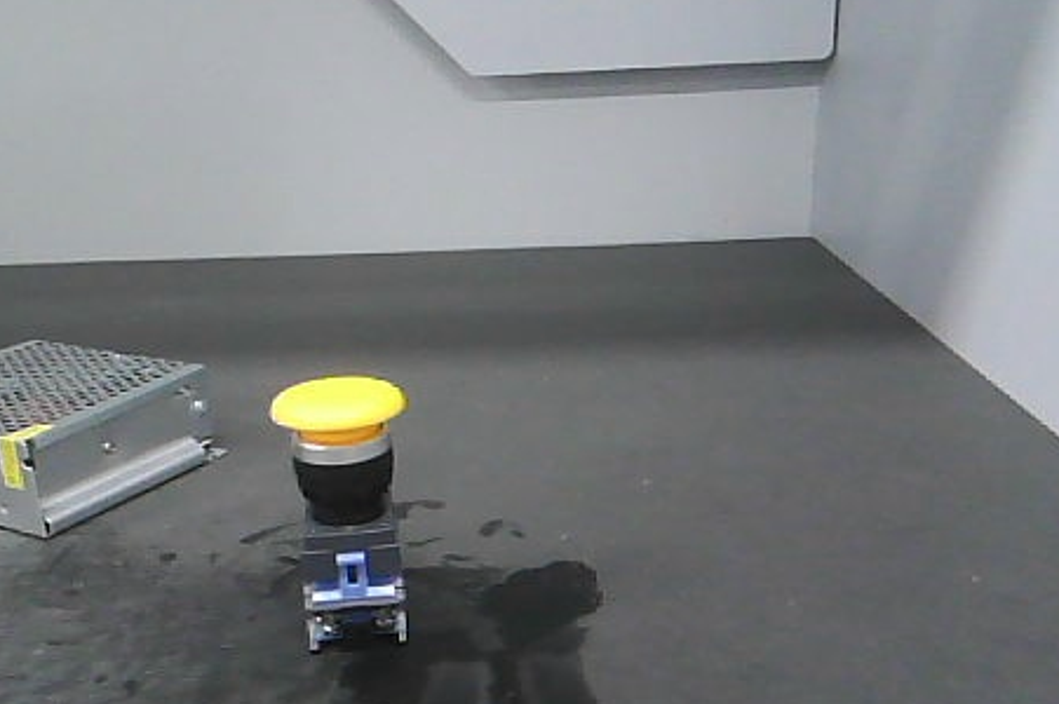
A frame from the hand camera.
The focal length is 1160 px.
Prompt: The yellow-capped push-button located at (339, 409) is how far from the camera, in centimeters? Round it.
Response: I'd estimate 33 cm.

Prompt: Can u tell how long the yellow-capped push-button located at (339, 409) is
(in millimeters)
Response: Maybe 39 mm.

